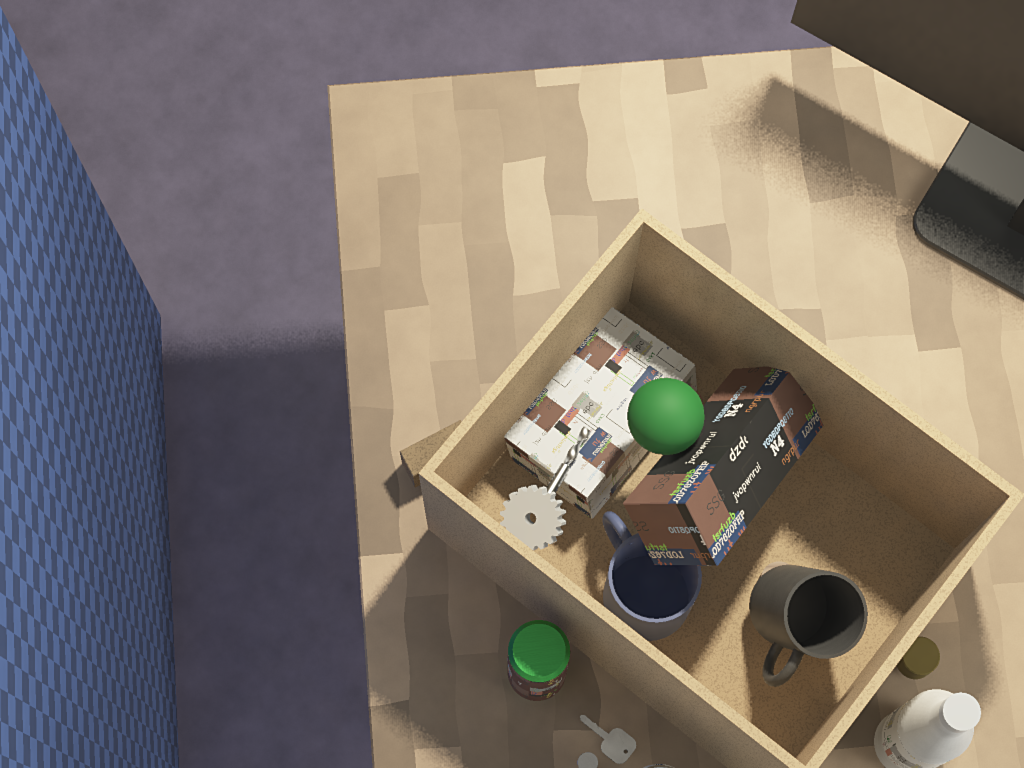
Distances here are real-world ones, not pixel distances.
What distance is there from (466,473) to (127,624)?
0.588 m

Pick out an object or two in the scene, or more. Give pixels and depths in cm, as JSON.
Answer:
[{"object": "bottle", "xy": [927, 730], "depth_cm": 169.6}, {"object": "key", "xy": [613, 742], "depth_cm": 185.8}]

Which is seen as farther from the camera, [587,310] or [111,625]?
[111,625]

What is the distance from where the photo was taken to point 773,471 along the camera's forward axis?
179.9 cm

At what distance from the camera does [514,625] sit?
189.1 centimetres

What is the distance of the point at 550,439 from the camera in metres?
1.866

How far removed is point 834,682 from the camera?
1875mm

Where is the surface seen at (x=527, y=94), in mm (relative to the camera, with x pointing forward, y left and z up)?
(2036, -15, 285)

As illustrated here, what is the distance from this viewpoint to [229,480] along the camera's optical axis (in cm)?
264.7

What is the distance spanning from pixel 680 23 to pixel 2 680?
5.019 ft

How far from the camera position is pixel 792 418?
71.79 inches

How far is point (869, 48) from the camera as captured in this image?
1.895 meters

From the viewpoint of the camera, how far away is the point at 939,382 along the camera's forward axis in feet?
6.419

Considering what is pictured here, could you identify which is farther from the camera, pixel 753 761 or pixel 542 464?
pixel 542 464

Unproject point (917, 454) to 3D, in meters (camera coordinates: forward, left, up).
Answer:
(1.772, -0.348, -0.060)

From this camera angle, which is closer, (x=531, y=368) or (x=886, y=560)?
(x=531, y=368)

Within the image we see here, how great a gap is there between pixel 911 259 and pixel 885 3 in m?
0.286

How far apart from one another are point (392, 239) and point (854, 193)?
0.451 metres
